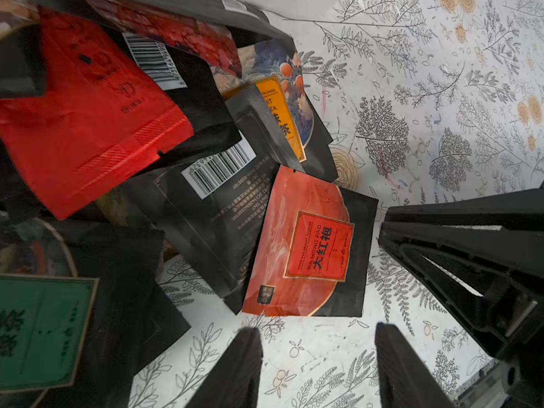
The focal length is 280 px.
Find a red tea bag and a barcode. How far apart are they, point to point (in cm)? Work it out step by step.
Red tea bag: pixel (81, 137), depth: about 10.0 cm
Barcode: pixel (214, 169), depth: about 14.1 cm
Gap across the image: about 3.5 cm
Depth gap = 14.1 - 10.0 = 4.1 cm
Distance = sqrt(gap across the image^2 + depth gap^2) = sqrt(3.5^2 + 4.1^2) = 5.4 cm
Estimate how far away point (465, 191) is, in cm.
28.1
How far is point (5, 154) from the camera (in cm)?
10.0
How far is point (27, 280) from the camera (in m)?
0.103
